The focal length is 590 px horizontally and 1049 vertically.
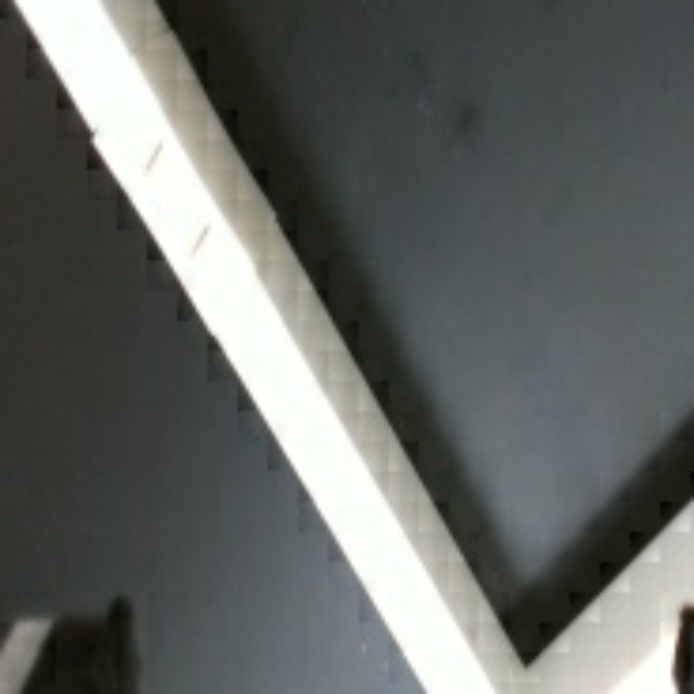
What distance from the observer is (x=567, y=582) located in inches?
9.55

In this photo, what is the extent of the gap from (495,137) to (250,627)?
15.9 cm

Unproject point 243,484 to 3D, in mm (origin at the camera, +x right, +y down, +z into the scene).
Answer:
(-43, 32, 251)

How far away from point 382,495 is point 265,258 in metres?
0.062

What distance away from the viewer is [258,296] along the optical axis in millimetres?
196

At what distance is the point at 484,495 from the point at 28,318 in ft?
0.615

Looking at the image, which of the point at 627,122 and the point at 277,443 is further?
the point at 277,443

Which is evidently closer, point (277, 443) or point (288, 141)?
point (288, 141)

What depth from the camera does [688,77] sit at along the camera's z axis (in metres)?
0.192

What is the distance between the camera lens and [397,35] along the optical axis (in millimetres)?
200

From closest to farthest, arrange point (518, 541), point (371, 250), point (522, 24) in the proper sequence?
point (522, 24), point (371, 250), point (518, 541)

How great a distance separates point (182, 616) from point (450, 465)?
12.7 centimetres

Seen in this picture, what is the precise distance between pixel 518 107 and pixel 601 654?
12.2 centimetres

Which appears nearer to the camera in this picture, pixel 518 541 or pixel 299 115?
pixel 299 115

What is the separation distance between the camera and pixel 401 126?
0.680ft

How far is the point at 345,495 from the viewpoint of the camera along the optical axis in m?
0.210

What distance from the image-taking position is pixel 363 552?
0.215 meters

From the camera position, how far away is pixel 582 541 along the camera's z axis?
0.237 m

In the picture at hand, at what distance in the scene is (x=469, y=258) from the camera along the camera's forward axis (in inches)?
8.49

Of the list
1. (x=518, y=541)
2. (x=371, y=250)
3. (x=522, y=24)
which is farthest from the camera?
(x=518, y=541)

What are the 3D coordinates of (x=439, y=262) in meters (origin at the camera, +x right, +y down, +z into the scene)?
(0.034, -0.018, 0.217)

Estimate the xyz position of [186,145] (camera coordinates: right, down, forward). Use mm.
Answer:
(-51, -36, 191)
